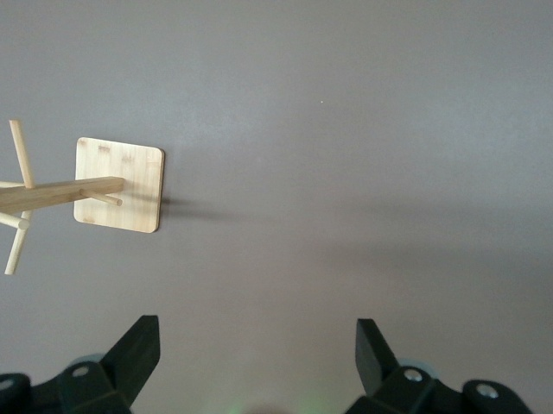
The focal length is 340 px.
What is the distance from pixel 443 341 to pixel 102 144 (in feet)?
2.435

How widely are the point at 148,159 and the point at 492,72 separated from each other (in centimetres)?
61.8

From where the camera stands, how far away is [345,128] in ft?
1.938

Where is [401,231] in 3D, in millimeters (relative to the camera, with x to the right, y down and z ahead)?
(224, 38, 614)

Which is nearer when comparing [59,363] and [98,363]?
[98,363]

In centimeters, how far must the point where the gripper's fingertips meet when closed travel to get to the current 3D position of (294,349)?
54.1

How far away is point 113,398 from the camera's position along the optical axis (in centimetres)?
8.9

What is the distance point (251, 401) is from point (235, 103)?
1.935 ft

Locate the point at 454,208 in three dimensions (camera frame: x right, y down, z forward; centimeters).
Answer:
(31.7, -0.4, 60.4)

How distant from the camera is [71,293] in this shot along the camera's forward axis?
0.663m

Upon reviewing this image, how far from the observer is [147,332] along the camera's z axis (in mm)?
138

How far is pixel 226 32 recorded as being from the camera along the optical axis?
1.885 feet

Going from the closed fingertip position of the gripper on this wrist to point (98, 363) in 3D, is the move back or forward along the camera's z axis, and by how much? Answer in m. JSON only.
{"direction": "back", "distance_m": 0.049}

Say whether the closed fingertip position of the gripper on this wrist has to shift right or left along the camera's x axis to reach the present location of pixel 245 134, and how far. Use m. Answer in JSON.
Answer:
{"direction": "left", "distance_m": 0.049}

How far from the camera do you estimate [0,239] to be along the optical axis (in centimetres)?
65.6

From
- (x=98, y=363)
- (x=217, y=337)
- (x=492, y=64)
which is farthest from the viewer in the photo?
(x=217, y=337)

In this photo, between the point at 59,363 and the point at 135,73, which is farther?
the point at 59,363

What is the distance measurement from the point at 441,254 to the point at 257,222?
1.137 ft

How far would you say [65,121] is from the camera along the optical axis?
2.001 ft

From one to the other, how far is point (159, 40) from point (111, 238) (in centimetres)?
37.5

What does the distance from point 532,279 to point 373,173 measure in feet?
1.183

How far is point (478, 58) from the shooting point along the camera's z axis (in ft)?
1.847

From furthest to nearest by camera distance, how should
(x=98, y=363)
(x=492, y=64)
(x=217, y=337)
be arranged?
(x=217, y=337)
(x=492, y=64)
(x=98, y=363)

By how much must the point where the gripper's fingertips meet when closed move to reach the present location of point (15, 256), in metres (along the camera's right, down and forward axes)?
(-0.308, -0.007, 0.236)

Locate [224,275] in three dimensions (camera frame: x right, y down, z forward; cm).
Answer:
(-10.5, 12.5, 64.2)

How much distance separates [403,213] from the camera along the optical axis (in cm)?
60.9

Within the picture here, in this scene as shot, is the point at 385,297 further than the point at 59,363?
No
